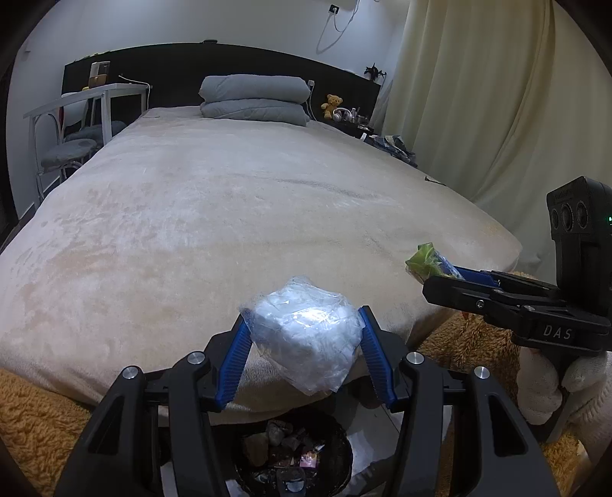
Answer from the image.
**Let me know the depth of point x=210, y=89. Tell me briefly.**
It's about 103.9 centimetres away.

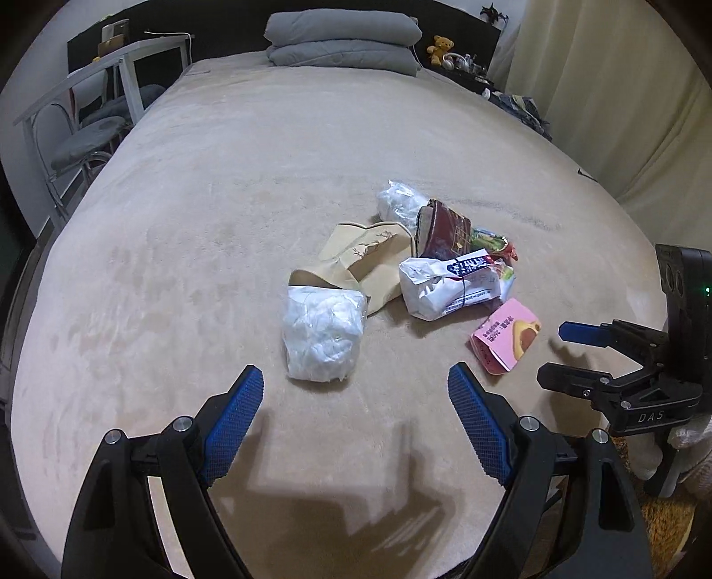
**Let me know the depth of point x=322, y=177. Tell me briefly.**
It's about 27.9 centimetres away.

